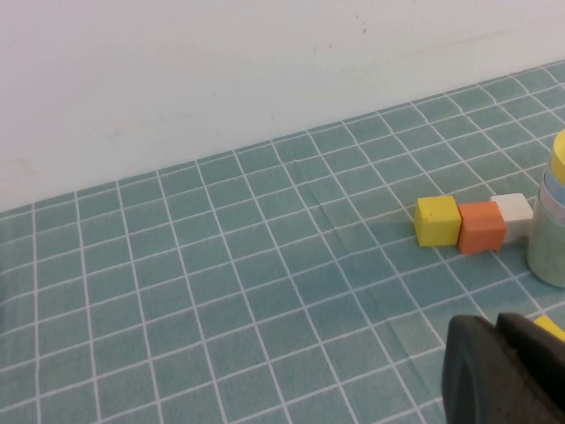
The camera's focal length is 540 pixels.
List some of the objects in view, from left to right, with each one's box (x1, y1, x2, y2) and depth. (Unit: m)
- yellow cube: [415, 196, 461, 246]; 0.512 m
- orange cube: [457, 201, 507, 254]; 0.502 m
- white cube: [491, 193, 533, 242]; 0.521 m
- gray cup: [527, 198, 565, 288]; 0.469 m

